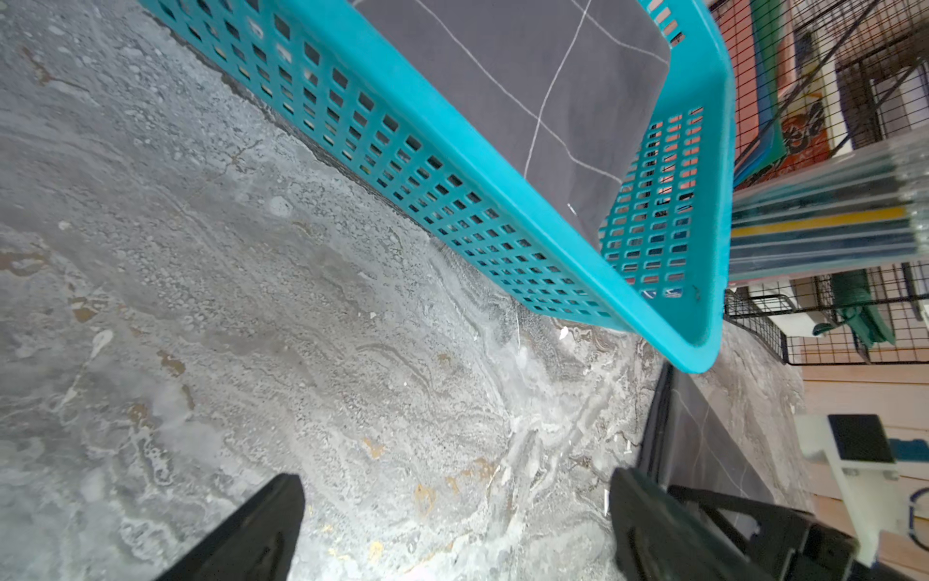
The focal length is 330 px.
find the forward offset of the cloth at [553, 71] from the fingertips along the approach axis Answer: 162 mm
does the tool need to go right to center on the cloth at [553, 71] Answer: yes
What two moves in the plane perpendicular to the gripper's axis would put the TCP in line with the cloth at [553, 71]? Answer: 56 mm right and 112 mm up
